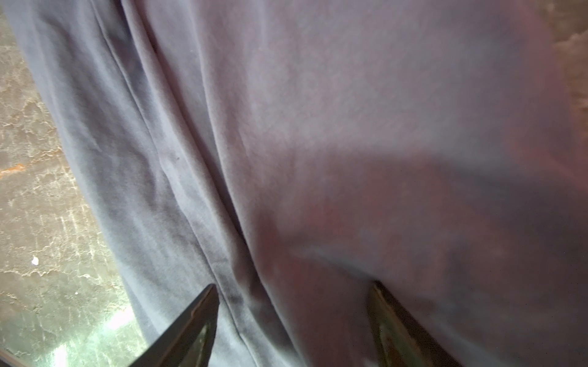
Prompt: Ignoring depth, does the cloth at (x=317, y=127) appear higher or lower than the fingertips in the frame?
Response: higher

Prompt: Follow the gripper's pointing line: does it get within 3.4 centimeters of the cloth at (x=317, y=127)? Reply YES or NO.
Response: NO

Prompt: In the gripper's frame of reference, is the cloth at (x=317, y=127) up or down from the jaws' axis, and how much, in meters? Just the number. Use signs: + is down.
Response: -0.067

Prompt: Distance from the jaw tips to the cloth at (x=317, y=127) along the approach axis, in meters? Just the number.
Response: 0.027

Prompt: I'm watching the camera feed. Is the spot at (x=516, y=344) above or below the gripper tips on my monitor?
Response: below

